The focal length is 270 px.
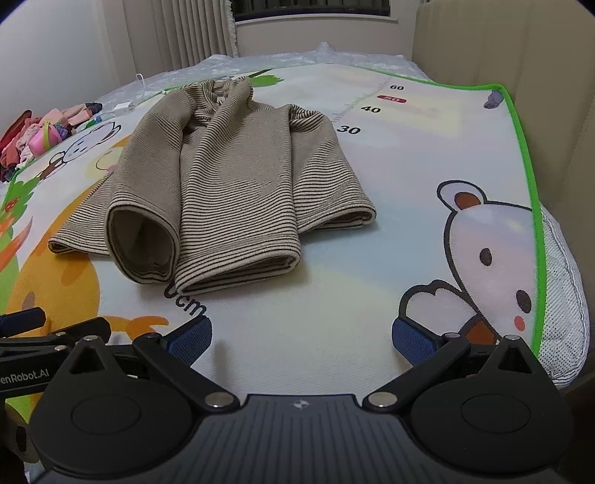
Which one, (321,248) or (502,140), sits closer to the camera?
(321,248)

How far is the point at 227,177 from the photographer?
0.810 ft

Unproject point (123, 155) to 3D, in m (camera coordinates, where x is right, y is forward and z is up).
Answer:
(-0.165, 0.208, 0.090)

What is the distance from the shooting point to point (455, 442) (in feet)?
0.122

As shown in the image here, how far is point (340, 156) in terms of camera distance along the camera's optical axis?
260mm

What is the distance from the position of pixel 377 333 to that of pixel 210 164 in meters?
0.221

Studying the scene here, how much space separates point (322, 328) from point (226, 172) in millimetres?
175

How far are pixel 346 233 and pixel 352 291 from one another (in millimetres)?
53

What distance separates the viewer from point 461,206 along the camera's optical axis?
0.747 ft

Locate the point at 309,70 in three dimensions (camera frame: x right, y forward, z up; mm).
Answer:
(23, 639, 493)

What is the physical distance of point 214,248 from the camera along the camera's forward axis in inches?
7.15

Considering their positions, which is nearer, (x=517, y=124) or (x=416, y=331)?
(x=416, y=331)

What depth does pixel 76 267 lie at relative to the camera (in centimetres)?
20.4

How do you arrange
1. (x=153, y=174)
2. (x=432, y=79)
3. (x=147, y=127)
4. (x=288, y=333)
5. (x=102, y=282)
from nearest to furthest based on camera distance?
1. (x=288, y=333)
2. (x=102, y=282)
3. (x=153, y=174)
4. (x=147, y=127)
5. (x=432, y=79)

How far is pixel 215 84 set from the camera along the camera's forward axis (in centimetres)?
43.5

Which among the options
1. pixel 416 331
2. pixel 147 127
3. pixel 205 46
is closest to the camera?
pixel 416 331

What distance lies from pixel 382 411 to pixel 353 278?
0.131 m

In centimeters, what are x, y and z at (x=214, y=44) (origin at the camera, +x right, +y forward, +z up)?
(-71.1, 172.3, 170.7)

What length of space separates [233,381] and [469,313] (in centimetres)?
15.2

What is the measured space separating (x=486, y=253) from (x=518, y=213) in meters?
0.086

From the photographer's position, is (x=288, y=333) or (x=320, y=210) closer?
(x=288, y=333)

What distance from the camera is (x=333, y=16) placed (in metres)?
1.528

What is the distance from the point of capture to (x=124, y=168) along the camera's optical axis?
0.186 metres
